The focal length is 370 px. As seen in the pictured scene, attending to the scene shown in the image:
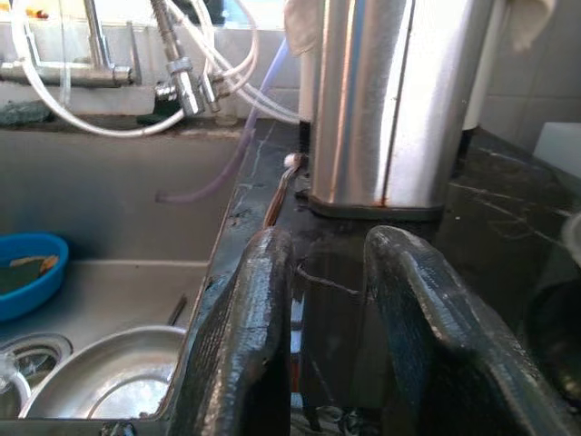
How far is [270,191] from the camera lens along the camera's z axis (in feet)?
1.062

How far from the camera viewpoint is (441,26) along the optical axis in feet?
0.729

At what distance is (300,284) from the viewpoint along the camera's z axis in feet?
0.696

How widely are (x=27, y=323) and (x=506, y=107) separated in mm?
790

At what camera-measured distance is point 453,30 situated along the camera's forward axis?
22.3 cm

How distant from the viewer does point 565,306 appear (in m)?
0.200

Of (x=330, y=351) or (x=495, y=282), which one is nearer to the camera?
(x=330, y=351)

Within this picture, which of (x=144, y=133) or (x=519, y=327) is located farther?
(x=144, y=133)

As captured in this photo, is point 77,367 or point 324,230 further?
point 77,367

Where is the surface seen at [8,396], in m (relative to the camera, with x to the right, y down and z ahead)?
(-0.315, 0.207, 0.409)

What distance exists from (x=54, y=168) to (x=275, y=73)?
0.356 metres

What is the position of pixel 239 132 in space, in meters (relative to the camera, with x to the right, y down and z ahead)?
(-0.070, -0.113, 0.512)

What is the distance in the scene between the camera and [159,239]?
0.594m

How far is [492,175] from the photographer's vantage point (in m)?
0.380

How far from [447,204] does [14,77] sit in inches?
22.46

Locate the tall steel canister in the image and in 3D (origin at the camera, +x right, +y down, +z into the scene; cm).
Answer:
(399, 101), at (7.4, -7.5, 24.3)

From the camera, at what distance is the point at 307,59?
399 mm

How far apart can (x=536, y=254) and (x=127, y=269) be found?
1.872 feet
